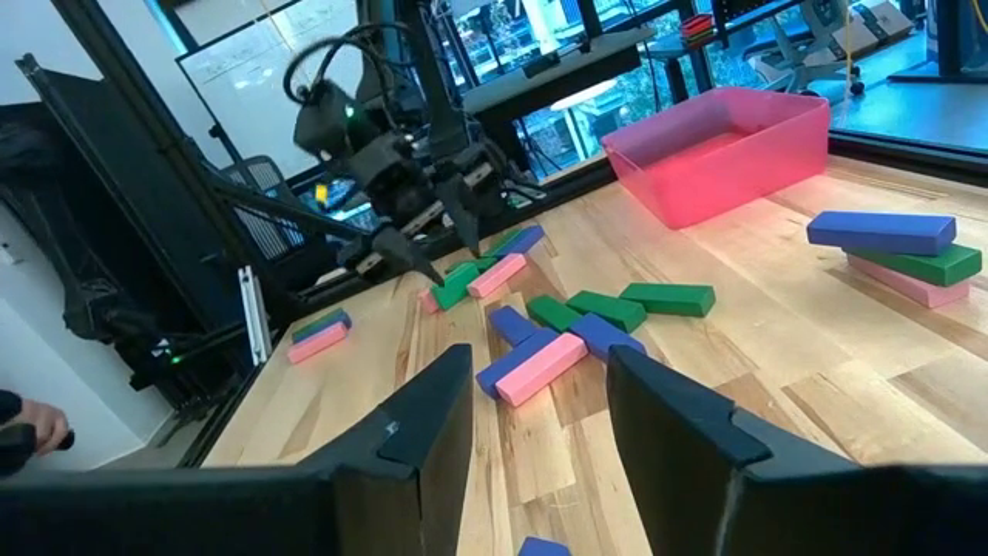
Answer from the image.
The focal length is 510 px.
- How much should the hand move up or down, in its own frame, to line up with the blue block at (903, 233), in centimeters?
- 2.5 cm down
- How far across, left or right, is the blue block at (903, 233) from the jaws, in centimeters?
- 22.9 cm right
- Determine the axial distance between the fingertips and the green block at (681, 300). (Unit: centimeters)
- about 26.3 cm
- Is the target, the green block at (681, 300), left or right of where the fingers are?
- right
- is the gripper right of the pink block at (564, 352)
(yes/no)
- no
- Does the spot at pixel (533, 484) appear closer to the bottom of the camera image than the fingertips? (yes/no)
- yes
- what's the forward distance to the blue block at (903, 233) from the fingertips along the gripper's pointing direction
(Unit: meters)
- about 0.196 m
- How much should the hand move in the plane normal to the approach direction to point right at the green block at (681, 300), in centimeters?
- 12.5 cm right, 9.7 cm down
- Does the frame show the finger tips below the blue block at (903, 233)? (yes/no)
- yes
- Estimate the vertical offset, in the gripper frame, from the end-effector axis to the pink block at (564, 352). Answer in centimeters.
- 13.4 cm down
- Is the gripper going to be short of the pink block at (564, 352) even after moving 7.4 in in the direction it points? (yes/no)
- yes
